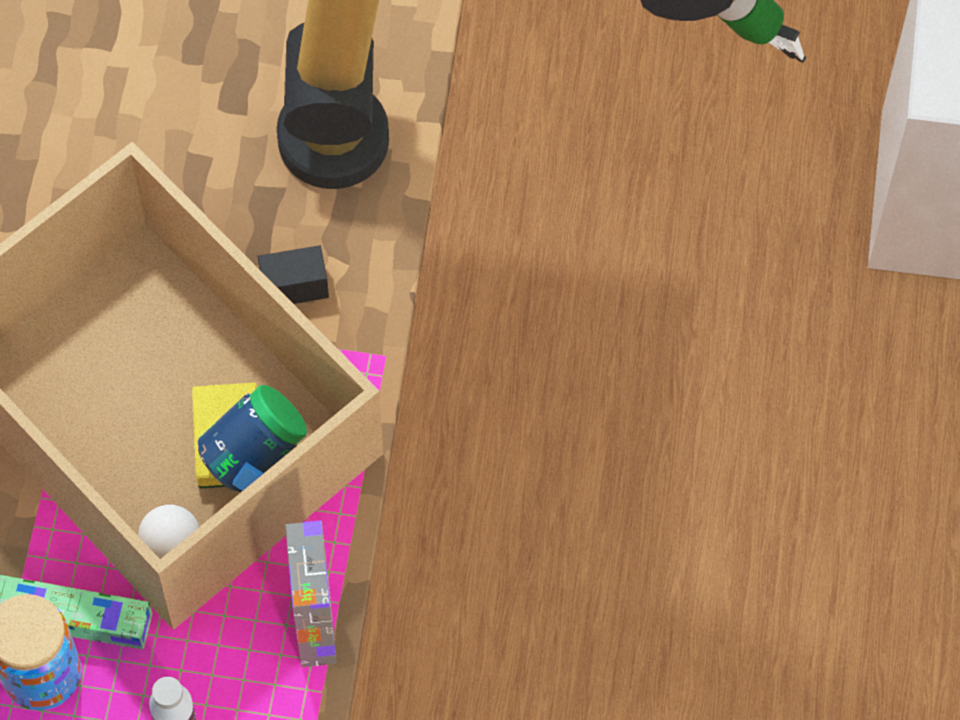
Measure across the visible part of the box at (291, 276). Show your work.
Actual size ~ 6.2 cm
Edge pixels: (270, 280), (325, 271)
Size in the image = sqrt((325 - 270)**2 + (280 - 271)**2) = 56 px
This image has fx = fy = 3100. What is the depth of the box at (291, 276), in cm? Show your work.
Distance from the camera = focal length * actual size / size in the image = 3100 * 6.2 / 56 = 343.2 cm
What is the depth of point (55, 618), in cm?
315.9
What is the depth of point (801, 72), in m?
4.57
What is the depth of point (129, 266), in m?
3.48
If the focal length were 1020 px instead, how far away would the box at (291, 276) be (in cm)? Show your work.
Distance from the camera = focal length * actual size / size in the image = 1020 * 6.2 / 56 = 112.9 cm
